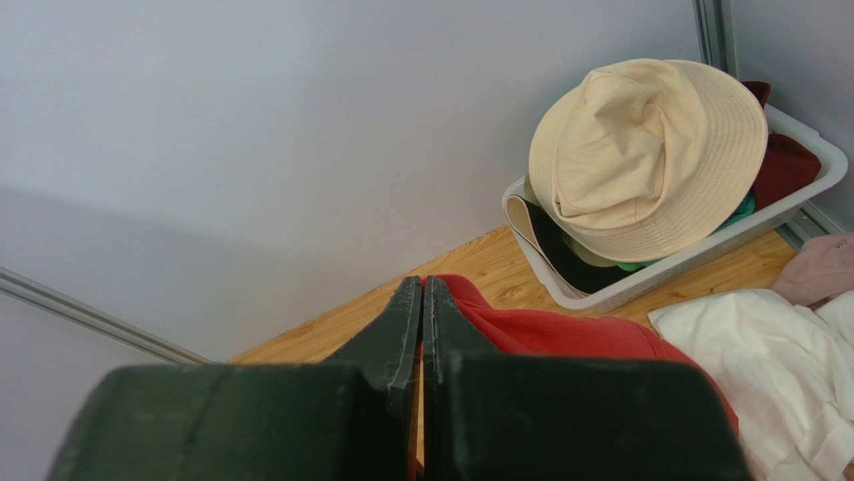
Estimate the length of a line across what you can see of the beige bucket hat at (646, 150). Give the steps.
Physical span ≈ 22.3 cm
Edge pixels: (580, 84), (720, 224)
Apparent span = √((720 - 580)² + (224 - 84)²) = 198 px
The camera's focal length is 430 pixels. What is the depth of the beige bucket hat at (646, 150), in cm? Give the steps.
Depth = focal length × physical span / apparent span = 430 × 22.3 / 198 = 48.4 cm
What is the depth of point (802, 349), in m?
0.424
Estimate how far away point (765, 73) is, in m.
0.547
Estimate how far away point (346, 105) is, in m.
0.619
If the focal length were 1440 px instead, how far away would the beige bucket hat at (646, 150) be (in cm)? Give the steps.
Depth = focal length × physical span / apparent span = 1440 × 22.3 / 198 = 162.2 cm
